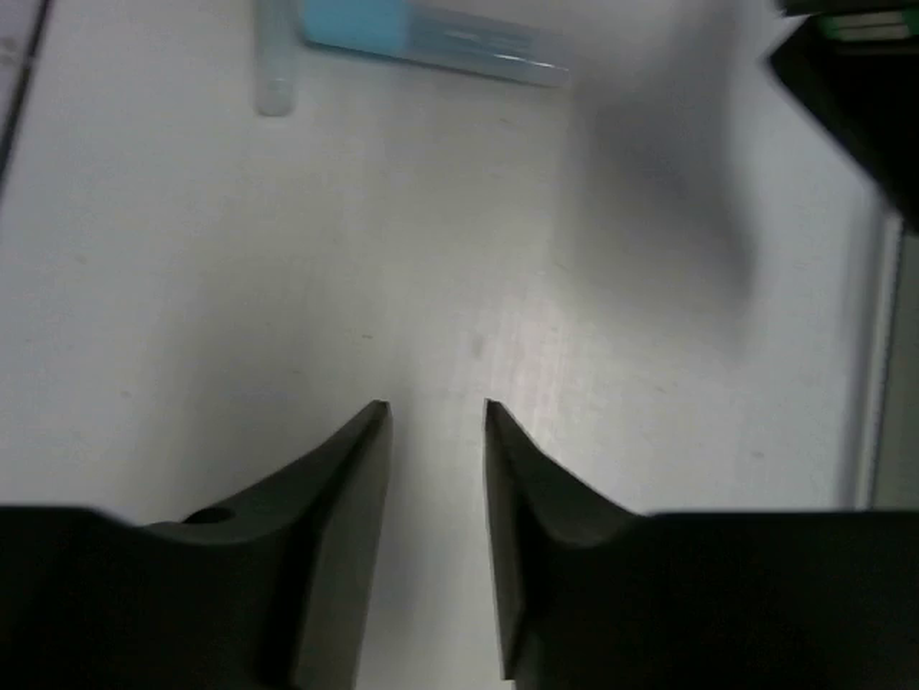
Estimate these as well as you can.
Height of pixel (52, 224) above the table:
0.000m.
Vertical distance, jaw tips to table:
0.092m.
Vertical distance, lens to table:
0.242m.
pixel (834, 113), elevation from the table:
0.092m.
